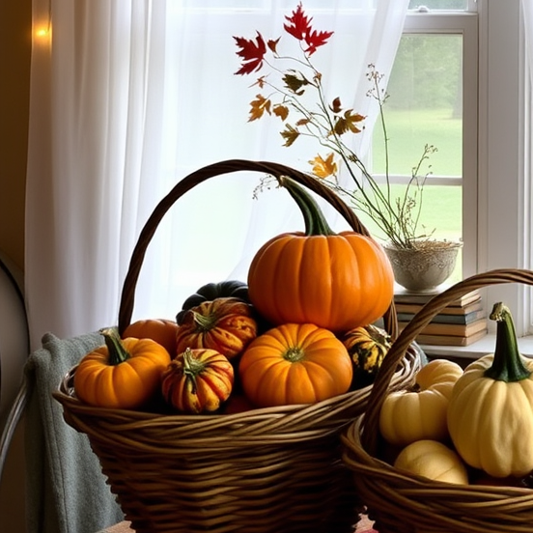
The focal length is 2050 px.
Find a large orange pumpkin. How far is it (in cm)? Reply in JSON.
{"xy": [321, 273], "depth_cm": 243.9}
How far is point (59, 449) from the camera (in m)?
3.511
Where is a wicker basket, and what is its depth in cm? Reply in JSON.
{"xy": [233, 458], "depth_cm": 229.8}
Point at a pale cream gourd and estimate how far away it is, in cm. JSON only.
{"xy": [509, 408], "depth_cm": 221.1}
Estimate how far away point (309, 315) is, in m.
2.450
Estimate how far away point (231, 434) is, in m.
2.282
